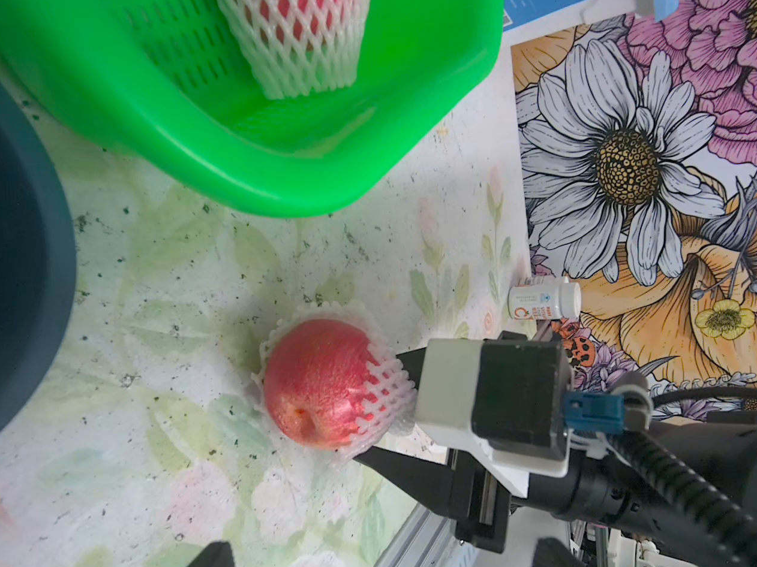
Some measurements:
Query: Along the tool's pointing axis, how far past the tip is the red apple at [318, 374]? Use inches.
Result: 3.5
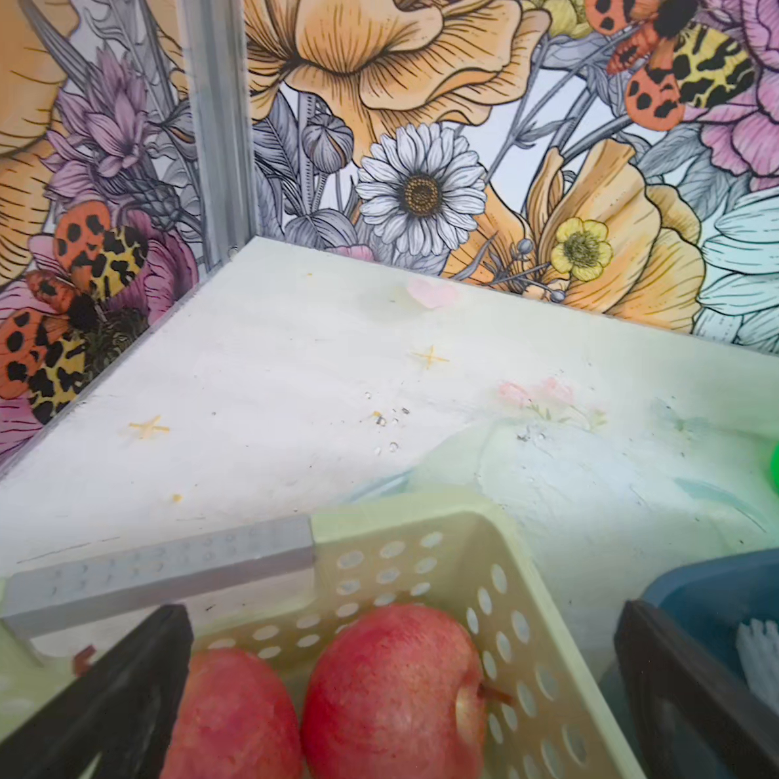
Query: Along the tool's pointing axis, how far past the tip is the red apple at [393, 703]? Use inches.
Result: 0.5
